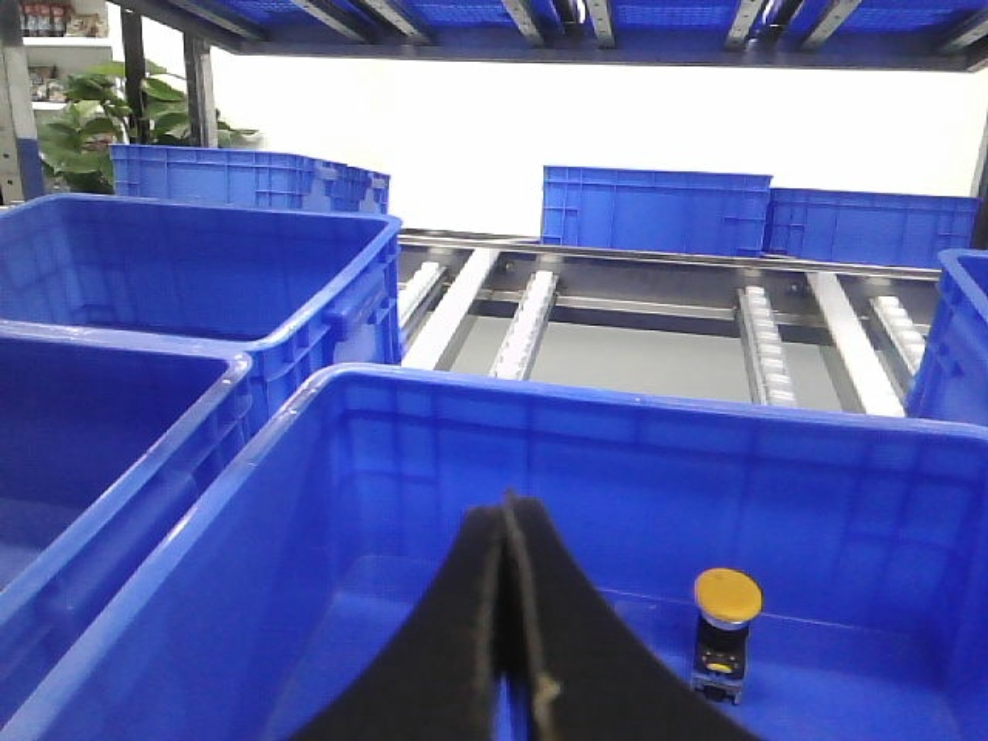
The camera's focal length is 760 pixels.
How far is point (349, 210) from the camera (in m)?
1.858
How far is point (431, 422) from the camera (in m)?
0.510
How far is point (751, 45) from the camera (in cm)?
186.6
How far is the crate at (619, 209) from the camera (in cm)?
141.7
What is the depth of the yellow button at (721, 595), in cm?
43.8
